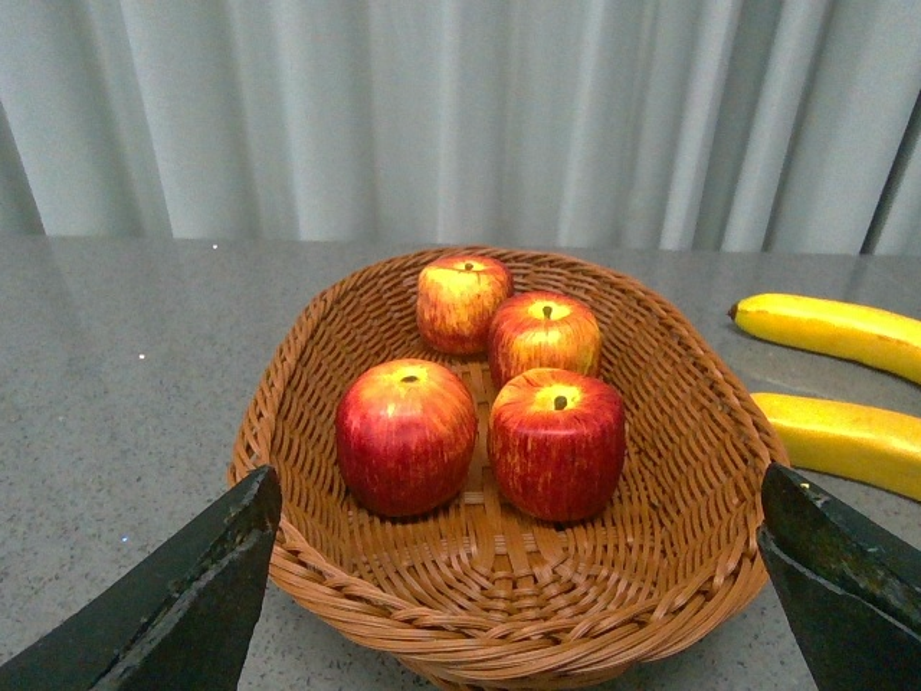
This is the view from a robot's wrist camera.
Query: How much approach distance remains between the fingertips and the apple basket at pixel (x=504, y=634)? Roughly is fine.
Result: 0.03m
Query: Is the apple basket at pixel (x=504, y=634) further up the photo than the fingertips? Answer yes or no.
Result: no
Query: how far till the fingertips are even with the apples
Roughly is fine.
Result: 0.12m
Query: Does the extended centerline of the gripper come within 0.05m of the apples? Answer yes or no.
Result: no
